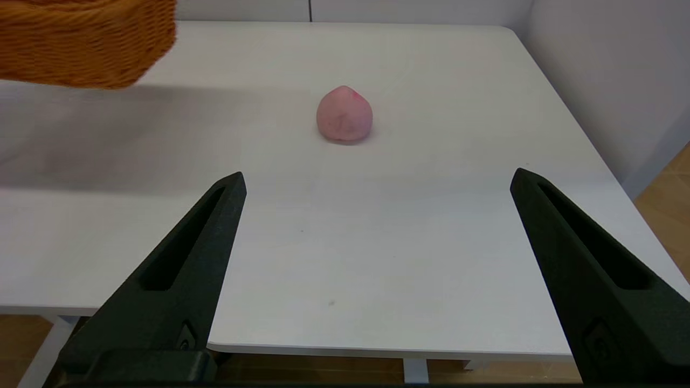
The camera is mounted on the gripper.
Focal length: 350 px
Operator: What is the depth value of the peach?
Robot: around 14.6 inches
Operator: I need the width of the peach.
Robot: around 2.5 inches
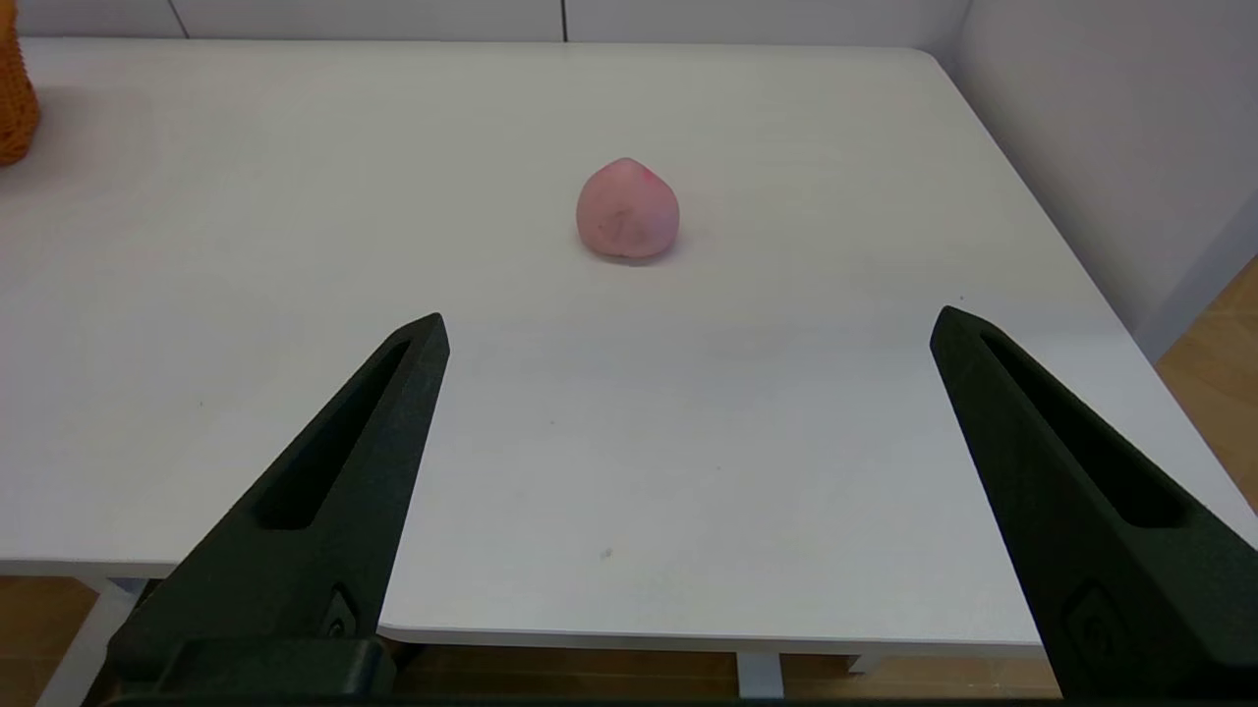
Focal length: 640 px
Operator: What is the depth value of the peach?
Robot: around 14.6 inches
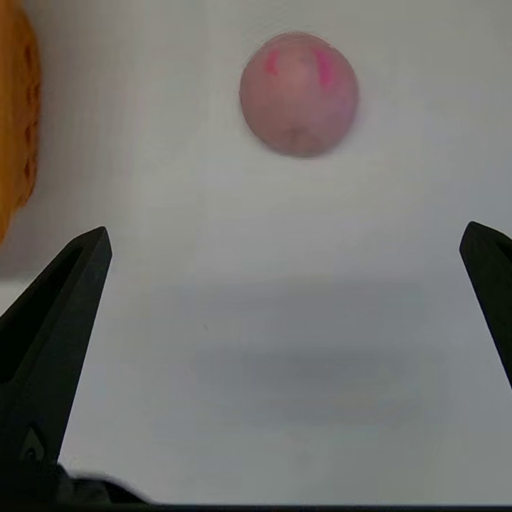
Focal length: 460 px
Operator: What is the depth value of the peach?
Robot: around 9.7 inches
